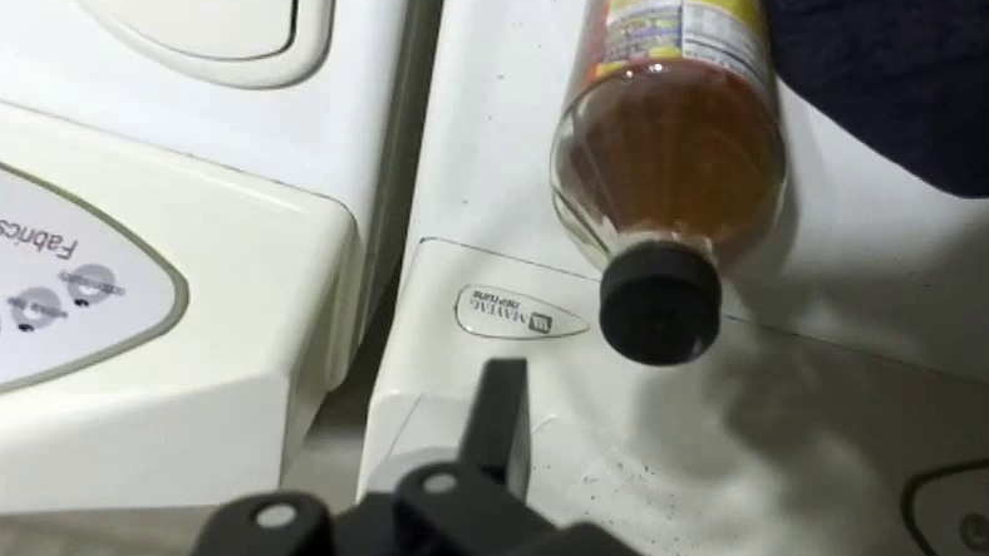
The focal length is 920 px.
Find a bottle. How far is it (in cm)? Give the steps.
Pixel: (670, 146)
Opposite edges: (560, 124), (785, 178)
Size in pixels = sqrt((785 - 560)**2 + (178 - 124)**2) = 231 px
True size ~ 6.9 cm
Distance from the camera = focal length * true size / size in pixels = 920 * 6.9 / 231 = 27.5 cm
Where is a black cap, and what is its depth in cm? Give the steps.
Pixel: (659, 281)
Opposite edges: (660, 242), (660, 365)
Size in pixels = 365 - 242 = 123 px
True size ~ 3.2 cm
Distance from the camera = focal length * true size / size in pixels = 920 * 3.2 / 123 = 23.9 cm
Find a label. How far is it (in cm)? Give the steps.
Pixel: (503, 315)
Opposite edges: (456, 305), (583, 331)
Size in pixels = sqrt((583 - 456)**2 + (331 - 305)**2) = 130 px
True size ~ 6.3 cm
Distance from the camera = focal length * true size / size in pixels = 920 * 6.3 / 130 = 44.6 cm
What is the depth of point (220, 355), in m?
0.403
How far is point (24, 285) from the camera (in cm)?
39.7
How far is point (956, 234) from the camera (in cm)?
42.8
